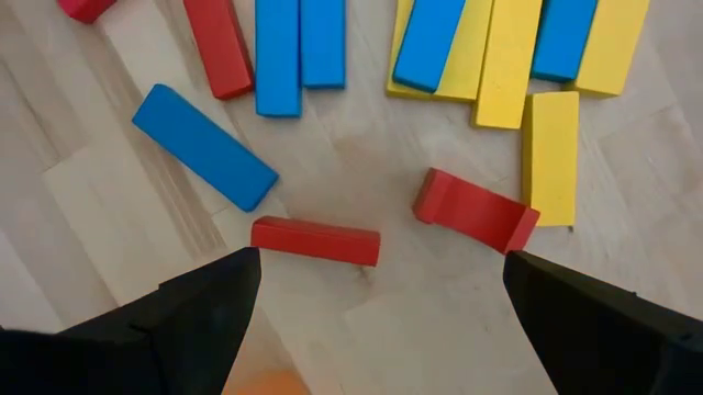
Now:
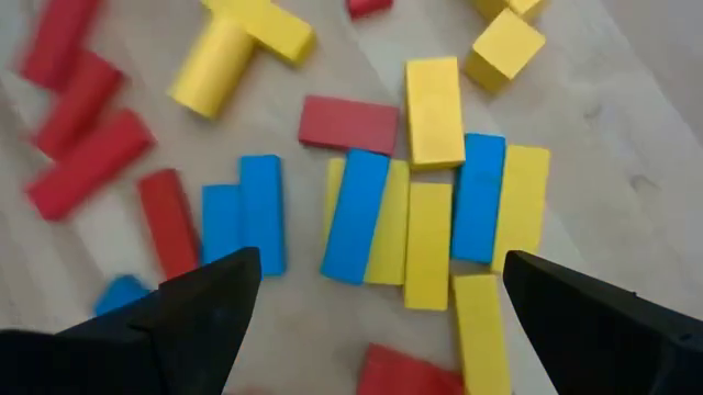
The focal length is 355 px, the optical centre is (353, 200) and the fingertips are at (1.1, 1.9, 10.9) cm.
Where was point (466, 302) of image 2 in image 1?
[542, 121]
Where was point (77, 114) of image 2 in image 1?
out of view
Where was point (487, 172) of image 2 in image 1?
out of view
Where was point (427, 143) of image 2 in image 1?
out of view
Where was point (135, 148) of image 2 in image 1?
out of view
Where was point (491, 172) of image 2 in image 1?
out of view
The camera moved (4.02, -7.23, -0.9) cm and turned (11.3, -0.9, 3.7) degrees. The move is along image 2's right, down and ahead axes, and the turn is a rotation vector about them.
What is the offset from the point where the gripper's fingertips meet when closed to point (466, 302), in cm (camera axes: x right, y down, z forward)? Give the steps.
In image 1: (542, 121)
Lens distortion: small
Corrected for the turn = (542, 121) rotated by (-11.3, 0.9, -3.7) degrees = (541, 180)
Shift in y = 180 − 302 = -122 px
Pixels from centre = 180 − 200 = -20 px
Depth = (focal length × move down − pixels from centre × move ahead) ÷ shift = (355 × (-7.23) − (-20) × (-0.9)) ÷ (-122) = (-2566.65 − 18) ÷ (-122) = -2584.65 ÷ (-122) = 21.2 cm
Right of the camera = (x − centre x) × depth ÷ focal length = (466 − 353) × 21.2 ÷ 355 = 6.7 cm
Down from the camera = (y − centre y) × depth ÷ focal length = (302 − 200) × 21.2 ÷ 355 = 6.1 cm
From the fingertips = (right, down, depth) − fingertips = (6.7, 6.1, 21.2) − (1.1, 1.9, 10.9) = (5.6, 4.2, 10.3) cm
Between the fingers? no
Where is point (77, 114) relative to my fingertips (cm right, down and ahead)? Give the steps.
In image 1: out of view, so can't triangulate
Estimated depth ≈ 24.3 cm
Right of the camera ≈ -19.2 cm
Down from the camera ≈ -5.9 cm
From the fingertips = (right, down, depth) − fingertips = (-19.2, -5.9, 24.3) − (1.1, 1.9, 10.9) = (-20.3, -7.8, 13.4) cm
Between the fingers? no
